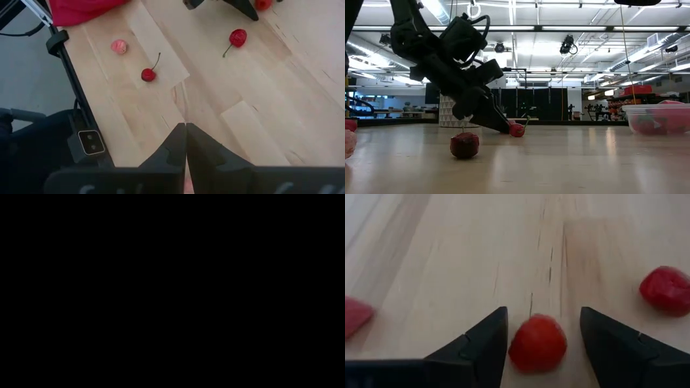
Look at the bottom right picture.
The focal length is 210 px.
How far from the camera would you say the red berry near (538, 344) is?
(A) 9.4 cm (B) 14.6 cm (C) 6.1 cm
(A) 9.4 cm
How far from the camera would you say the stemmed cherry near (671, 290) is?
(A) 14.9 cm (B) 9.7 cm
(B) 9.7 cm
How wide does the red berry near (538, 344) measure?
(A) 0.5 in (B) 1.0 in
(B) 1.0 in
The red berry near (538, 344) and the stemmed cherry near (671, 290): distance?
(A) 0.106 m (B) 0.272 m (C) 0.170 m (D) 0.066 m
(D) 0.066 m
